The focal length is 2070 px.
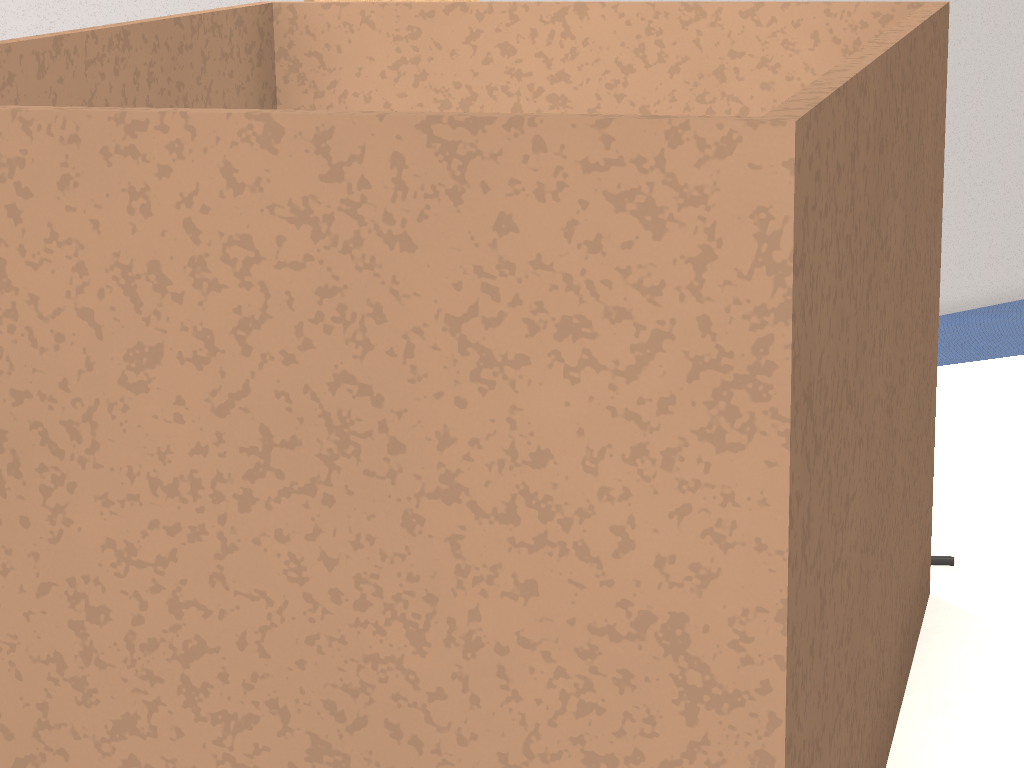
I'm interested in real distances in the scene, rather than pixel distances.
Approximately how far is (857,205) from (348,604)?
0.153 meters

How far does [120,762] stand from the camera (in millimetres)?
445

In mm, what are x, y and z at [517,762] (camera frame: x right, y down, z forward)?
(1, 77, 419)

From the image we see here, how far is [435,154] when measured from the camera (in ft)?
1.293

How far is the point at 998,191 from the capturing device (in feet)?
18.390

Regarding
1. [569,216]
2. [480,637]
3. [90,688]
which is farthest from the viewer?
[90,688]

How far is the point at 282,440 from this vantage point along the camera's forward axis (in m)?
0.417

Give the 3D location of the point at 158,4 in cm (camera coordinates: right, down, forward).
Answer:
(-68.6, -73.6, 401.8)

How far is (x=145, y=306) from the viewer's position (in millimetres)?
418

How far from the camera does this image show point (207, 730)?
43.7 cm

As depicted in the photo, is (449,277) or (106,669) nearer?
(449,277)

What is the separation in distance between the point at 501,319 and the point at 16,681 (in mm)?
139

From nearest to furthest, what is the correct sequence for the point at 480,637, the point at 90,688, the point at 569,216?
the point at 569,216 → the point at 480,637 → the point at 90,688

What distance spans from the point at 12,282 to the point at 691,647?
15.7cm

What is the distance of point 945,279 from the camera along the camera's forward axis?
5540mm

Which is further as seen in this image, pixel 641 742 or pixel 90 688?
pixel 90 688

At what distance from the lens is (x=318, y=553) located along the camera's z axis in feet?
1.379

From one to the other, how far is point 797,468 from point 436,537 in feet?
0.238

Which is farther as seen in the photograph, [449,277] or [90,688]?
[90,688]

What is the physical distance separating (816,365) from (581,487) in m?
0.057

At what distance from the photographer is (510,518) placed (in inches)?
16.03

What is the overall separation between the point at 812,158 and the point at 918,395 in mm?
296

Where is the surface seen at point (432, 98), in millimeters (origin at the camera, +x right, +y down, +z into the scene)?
(-30, -108, 782)
